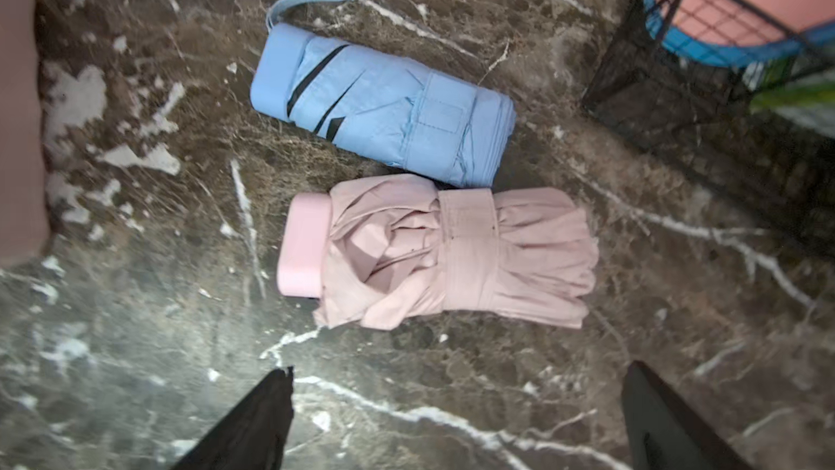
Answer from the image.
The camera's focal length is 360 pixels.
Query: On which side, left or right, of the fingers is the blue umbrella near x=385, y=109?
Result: The answer is left.
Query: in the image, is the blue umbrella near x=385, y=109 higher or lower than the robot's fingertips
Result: In the image, the blue umbrella near x=385, y=109 appears higher than the robot's fingertips.
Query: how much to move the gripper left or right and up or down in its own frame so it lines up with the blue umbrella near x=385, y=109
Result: It's 0.037 m left and 0.030 m up.
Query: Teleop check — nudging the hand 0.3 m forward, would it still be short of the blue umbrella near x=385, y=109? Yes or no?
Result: no
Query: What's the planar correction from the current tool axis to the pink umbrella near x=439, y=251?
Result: Move 0.005 m left and 0.029 m down.
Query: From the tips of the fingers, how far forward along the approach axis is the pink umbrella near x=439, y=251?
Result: Roughly 0.096 m ahead of the tips.
